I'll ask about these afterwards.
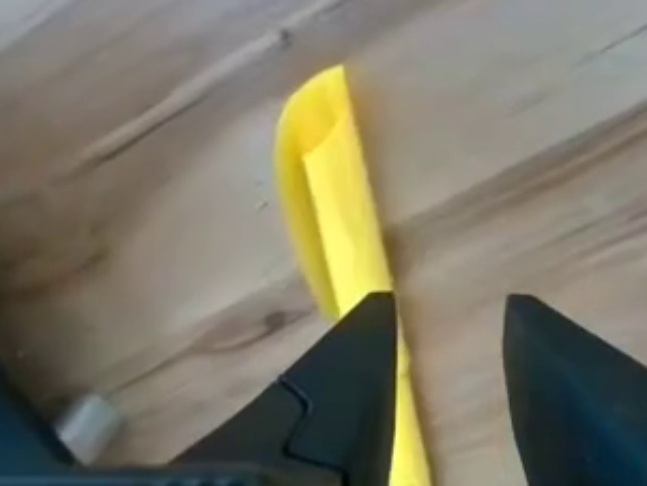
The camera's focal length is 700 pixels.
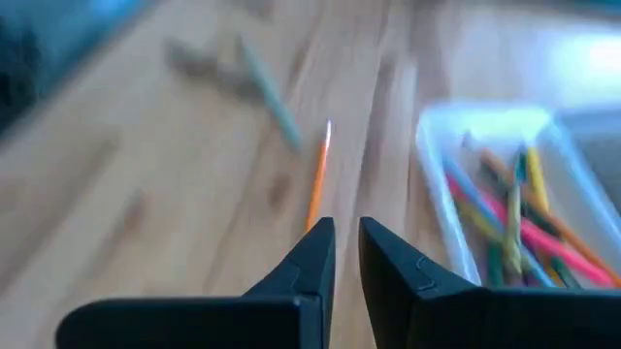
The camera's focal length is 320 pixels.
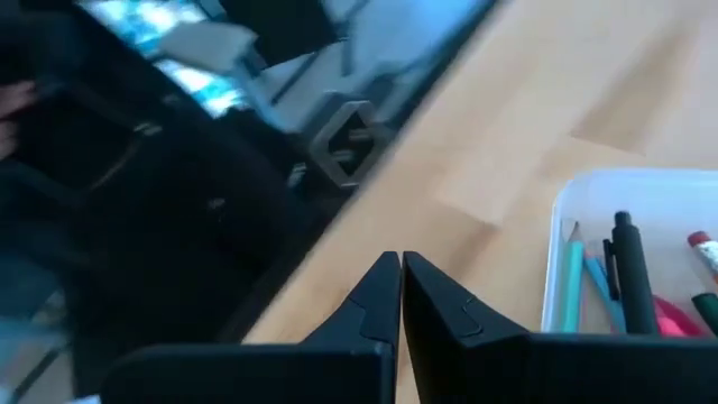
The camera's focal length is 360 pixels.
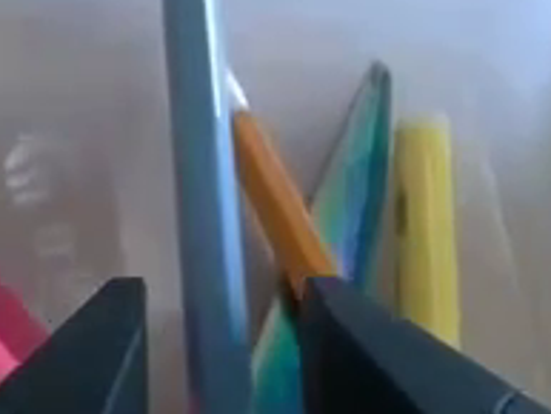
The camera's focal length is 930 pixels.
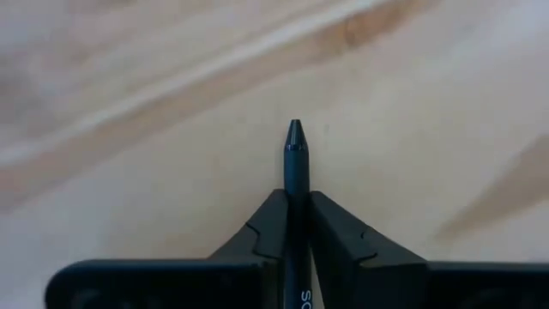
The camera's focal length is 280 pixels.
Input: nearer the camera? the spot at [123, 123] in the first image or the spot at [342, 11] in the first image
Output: spot at [342, 11] in the first image
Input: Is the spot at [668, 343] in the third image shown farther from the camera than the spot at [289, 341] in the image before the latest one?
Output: No
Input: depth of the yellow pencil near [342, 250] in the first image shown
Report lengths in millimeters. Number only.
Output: 134
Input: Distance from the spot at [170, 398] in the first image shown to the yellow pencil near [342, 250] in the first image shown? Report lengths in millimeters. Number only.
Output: 64
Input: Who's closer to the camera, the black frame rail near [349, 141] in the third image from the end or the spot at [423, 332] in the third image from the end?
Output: spot at [423, 332] in the third image from the end
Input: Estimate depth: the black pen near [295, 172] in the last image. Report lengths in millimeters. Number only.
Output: 99
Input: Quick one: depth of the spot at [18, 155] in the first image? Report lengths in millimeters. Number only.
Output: 154
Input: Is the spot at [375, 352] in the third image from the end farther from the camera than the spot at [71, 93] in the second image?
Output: No
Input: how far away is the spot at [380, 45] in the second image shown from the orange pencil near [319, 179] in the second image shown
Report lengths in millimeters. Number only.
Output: 216
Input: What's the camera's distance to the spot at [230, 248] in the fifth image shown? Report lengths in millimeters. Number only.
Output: 63
